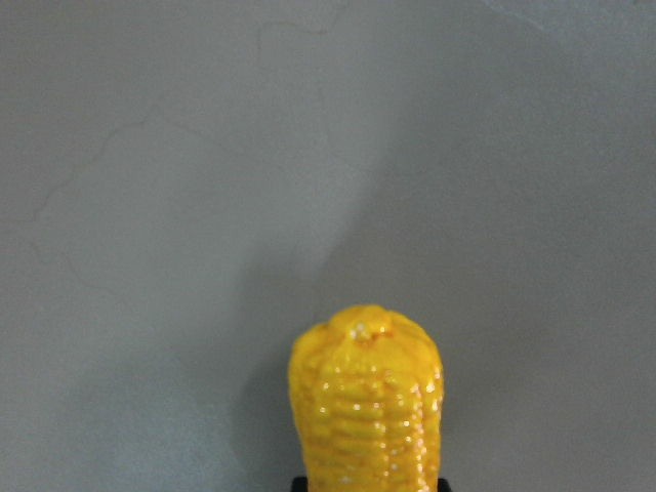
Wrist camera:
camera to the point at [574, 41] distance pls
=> Around 15.5 centimeters
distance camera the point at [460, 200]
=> Around 16.4 centimeters
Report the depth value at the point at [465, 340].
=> Around 17.0 centimeters
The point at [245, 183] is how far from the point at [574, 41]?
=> Around 12.0 centimeters
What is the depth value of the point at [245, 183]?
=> Around 16.8 centimeters
